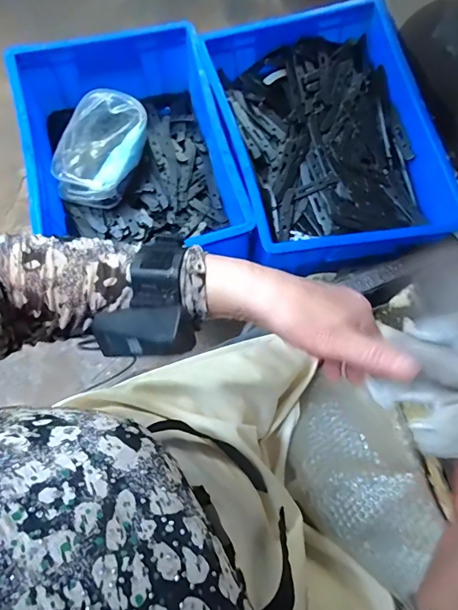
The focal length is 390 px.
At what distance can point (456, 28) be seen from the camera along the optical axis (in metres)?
0.545

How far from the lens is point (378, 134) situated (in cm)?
65.9

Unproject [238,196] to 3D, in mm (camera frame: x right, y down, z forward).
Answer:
(14, -156, 583)

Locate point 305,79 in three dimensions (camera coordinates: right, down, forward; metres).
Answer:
(0.127, -0.374, 0.678)

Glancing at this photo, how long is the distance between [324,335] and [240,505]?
0.204 m

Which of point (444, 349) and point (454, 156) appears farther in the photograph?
point (454, 156)

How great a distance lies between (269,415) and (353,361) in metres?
0.355

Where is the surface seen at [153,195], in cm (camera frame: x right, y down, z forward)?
(-12.6, -18.2, 66.8)

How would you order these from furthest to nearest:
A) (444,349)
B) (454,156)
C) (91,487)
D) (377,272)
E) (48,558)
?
1. (454,156)
2. (377,272)
3. (444,349)
4. (91,487)
5. (48,558)

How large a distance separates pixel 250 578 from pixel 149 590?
149mm

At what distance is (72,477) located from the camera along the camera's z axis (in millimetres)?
178

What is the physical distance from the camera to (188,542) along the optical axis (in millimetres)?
186

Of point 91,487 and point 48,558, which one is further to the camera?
point 91,487

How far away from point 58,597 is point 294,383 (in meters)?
0.522

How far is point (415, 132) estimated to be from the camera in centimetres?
63.4

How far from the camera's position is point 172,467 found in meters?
0.216

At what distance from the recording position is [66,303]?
0.923ft

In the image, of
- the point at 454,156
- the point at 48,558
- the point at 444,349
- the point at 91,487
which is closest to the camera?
the point at 48,558

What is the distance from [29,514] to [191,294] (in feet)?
0.539

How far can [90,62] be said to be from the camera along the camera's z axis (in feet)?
2.267

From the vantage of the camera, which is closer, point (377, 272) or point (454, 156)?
point (377, 272)

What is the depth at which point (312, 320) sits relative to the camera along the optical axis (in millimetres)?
268

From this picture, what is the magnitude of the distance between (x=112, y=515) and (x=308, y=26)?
776mm
